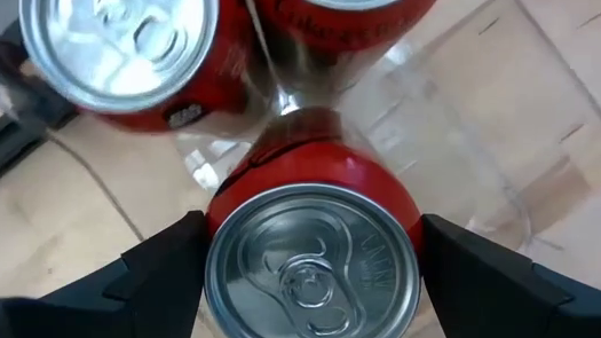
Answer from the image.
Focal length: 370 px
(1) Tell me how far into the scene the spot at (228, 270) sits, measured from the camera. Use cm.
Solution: 9.2 centimeters
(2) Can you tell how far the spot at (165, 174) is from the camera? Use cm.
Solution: 22.7 centimeters
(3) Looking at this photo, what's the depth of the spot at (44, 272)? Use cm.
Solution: 23.0 centimeters
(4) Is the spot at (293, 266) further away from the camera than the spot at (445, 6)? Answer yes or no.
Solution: no
